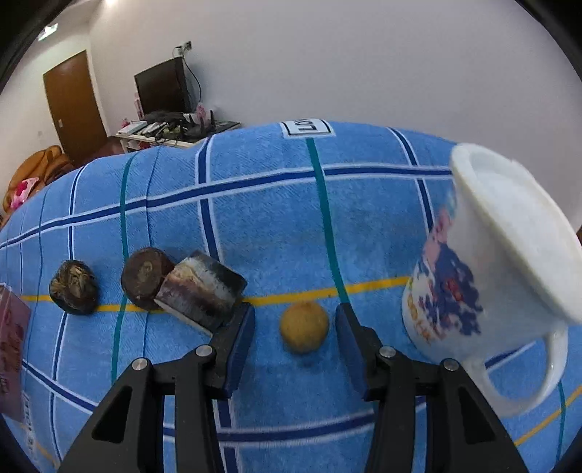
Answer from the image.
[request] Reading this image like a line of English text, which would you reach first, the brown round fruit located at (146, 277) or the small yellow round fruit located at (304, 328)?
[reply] The brown round fruit
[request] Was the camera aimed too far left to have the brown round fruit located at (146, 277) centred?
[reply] No
